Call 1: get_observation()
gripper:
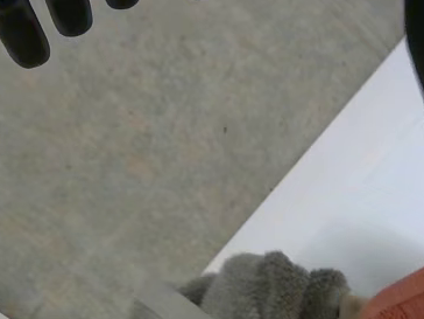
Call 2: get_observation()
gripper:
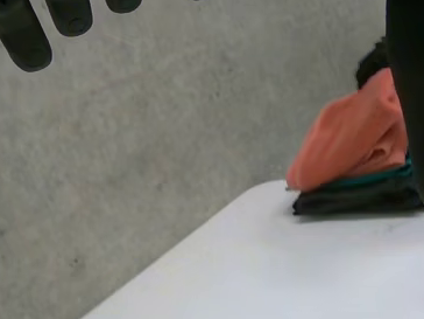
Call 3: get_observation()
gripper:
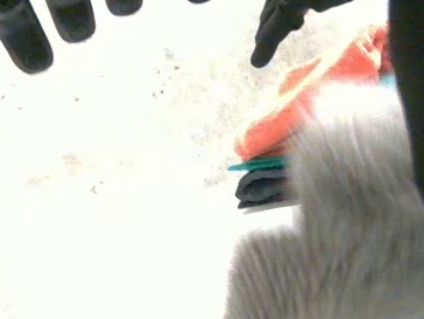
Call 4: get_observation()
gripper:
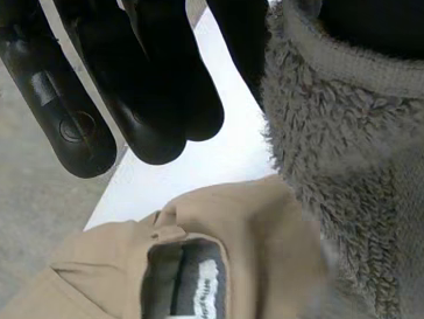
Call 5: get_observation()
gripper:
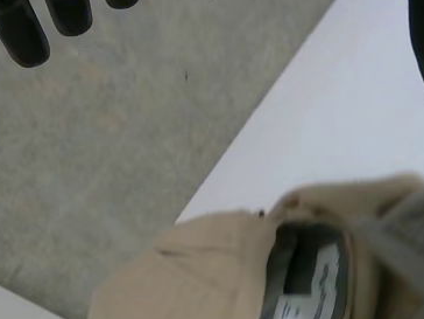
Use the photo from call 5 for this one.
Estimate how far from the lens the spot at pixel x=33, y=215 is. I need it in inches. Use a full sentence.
The spot at pixel x=33, y=215 has a depth from the camera of 23.0 inches.
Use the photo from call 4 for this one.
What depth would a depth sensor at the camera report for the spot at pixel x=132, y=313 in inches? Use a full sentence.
The estimated depth of the spot at pixel x=132, y=313 from the camera is 9.0 inches.
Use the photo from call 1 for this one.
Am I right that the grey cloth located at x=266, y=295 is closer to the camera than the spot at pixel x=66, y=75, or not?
yes
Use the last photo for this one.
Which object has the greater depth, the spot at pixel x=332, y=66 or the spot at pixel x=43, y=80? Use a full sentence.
Comparing the spot at pixel x=43, y=80 and the spot at pixel x=332, y=66, the more distant object is the spot at pixel x=43, y=80.
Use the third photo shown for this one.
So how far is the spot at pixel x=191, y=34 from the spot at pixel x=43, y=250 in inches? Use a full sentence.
Between the spot at pixel x=191, y=34 and the spot at pixel x=43, y=250, the distance is 21.9 inches.
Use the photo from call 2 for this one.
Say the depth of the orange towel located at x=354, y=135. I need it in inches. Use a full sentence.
Judging by eye, the orange towel located at x=354, y=135 is 24.0 inches from the camera.
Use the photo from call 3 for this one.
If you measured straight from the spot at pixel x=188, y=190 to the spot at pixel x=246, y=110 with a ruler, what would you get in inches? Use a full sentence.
The real-world distance between the spot at pixel x=188, y=190 and the spot at pixel x=246, y=110 is approximately 11.2 inches.
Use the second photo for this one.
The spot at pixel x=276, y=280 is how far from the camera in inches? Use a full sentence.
The spot at pixel x=276, y=280 has a depth from the camera of 21.3 inches.
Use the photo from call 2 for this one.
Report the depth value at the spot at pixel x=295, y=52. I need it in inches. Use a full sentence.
The image puts the spot at pixel x=295, y=52 at a depth of 46.5 inches.
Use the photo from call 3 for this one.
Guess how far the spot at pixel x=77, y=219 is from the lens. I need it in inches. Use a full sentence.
In camera coordinates, the spot at pixel x=77, y=219 has a depth of 27.2 inches.
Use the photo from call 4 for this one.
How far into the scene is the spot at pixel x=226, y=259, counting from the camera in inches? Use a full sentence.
The scene depth at the spot at pixel x=226, y=259 is 8.9 inches.
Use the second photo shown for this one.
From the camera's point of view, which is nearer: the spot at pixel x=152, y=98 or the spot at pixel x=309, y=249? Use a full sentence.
The spot at pixel x=152, y=98 and the spot at pixel x=309, y=249 differ in depth, and the closer of them is the spot at pixel x=309, y=249.
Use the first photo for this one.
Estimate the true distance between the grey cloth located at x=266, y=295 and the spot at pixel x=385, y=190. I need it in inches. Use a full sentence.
distance from the grey cloth located at x=266, y=295 to the spot at pixel x=385, y=190 is roughly 7.0 inches
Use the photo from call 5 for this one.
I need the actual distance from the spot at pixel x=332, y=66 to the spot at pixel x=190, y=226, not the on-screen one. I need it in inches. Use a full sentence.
A string stretched from the spot at pixel x=332, y=66 to the spot at pixel x=190, y=226 would measure 9.2 inches.
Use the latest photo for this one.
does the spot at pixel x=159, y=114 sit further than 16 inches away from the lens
yes
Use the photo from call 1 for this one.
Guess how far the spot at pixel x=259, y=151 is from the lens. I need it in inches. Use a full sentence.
Relative to the camera, the spot at pixel x=259, y=151 sits at a depth of 23.1 inches.
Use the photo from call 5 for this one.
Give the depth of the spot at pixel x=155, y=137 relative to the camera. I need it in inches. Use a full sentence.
The spot at pixel x=155, y=137 appears at a camera distance of 23.5 inches.
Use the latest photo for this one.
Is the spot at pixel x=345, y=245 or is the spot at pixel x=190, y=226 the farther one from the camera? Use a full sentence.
Measured from the camera, the farther of the spot at pixel x=345, y=245 and the spot at pixel x=190, y=226 is the spot at pixel x=190, y=226.
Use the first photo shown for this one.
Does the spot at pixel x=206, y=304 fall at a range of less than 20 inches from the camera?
yes
